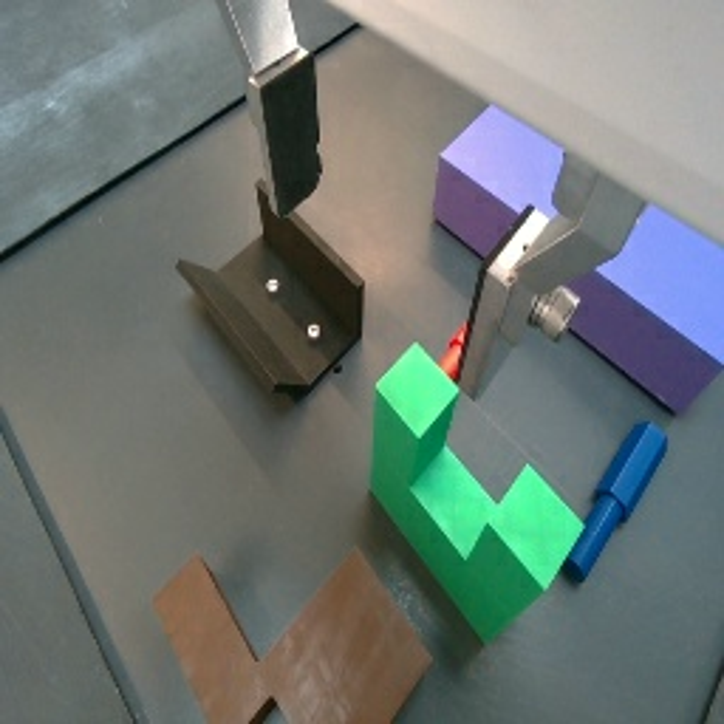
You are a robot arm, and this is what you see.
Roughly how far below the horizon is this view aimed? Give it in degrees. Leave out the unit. 56
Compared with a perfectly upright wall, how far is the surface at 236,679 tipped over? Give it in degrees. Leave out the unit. 89
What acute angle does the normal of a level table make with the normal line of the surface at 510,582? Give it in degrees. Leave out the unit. 90
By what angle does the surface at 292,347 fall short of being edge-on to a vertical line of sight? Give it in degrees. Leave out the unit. 90
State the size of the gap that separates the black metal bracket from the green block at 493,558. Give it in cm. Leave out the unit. 7.2
